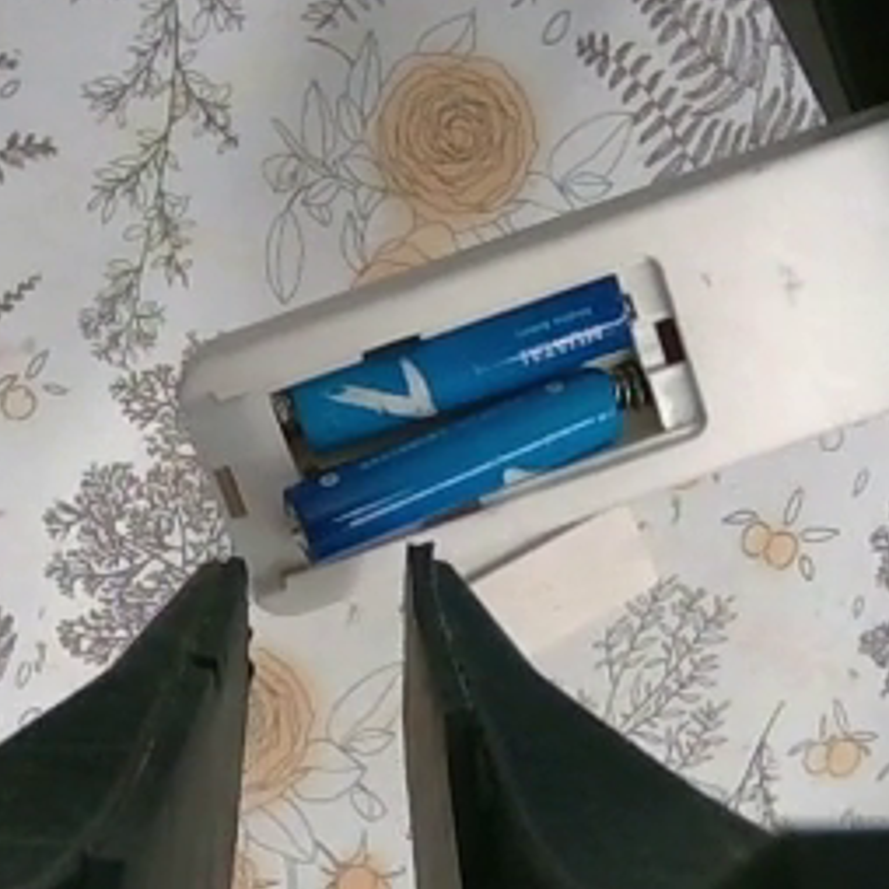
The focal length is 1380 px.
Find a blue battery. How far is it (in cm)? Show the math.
Position in the image: (512, 351)
Edges: (290, 423), (629, 312)
Apparent size = sqrt((629 - 290)**2 + (423 - 312)**2) = 357 px
True size ~ 4.4 cm
Depth = focal length * true size / apparent size = 1380 * 4.4 / 357 = 17.0 cm
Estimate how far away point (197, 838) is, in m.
0.102
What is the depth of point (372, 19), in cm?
31.2
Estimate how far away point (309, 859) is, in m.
0.332
